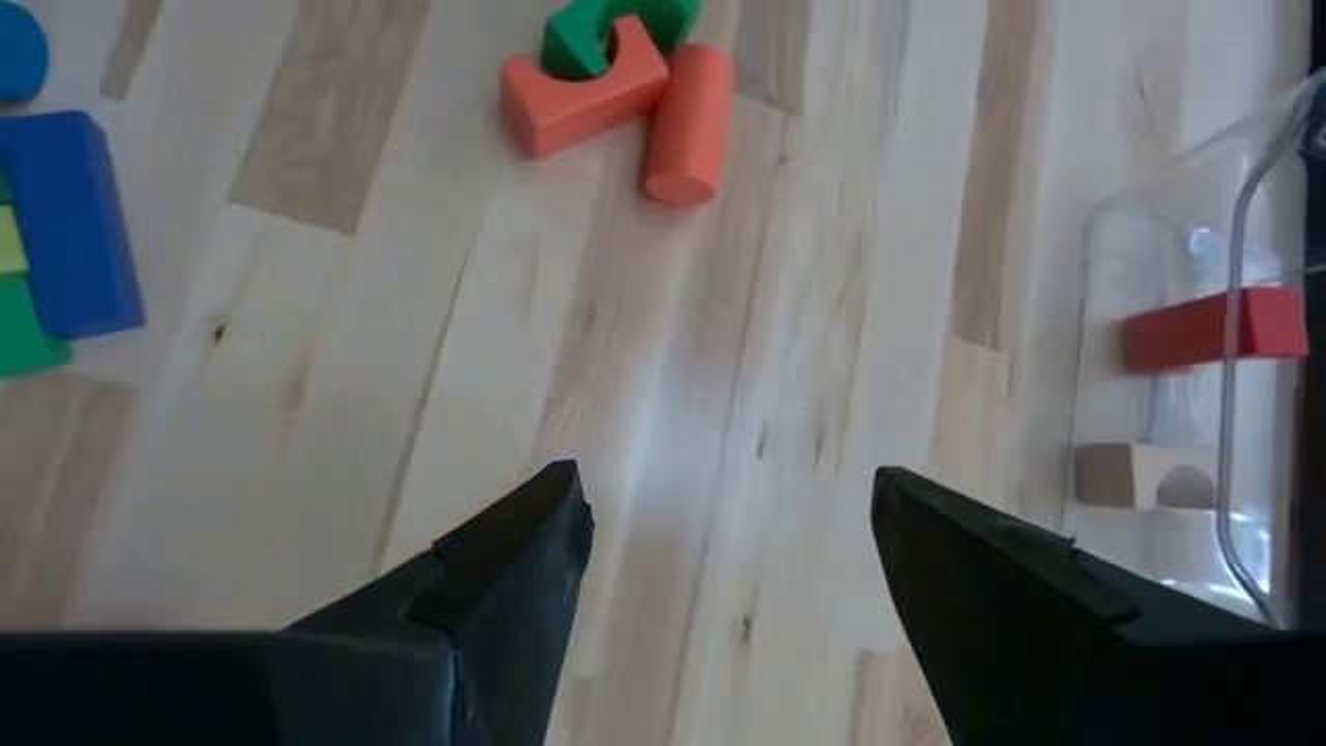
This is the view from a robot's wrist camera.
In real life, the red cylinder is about seven centimetres long.
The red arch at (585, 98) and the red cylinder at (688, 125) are four centimetres apart.
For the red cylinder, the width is three centimetres.
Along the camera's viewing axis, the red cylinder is twenty-seven centimetres out.
